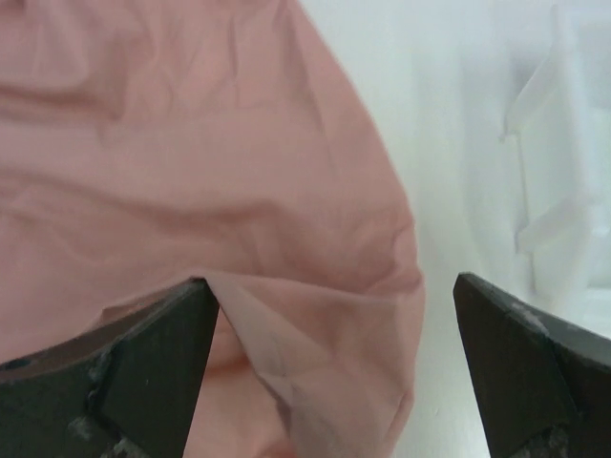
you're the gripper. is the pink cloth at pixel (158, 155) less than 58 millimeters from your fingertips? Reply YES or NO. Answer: NO
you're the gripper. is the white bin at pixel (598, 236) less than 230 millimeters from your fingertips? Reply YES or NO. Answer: YES
